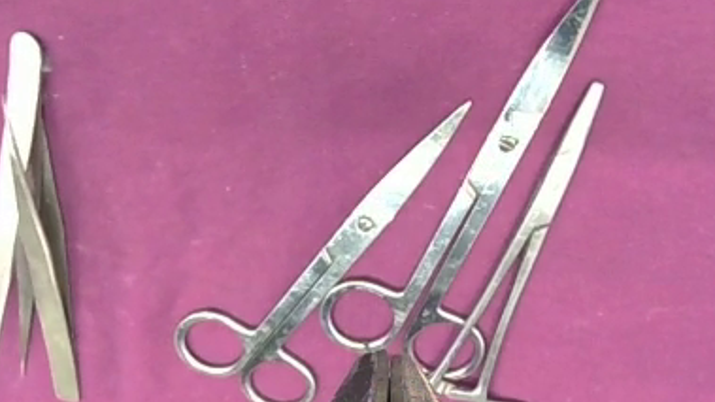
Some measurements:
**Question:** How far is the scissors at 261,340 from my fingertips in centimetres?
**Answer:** 11

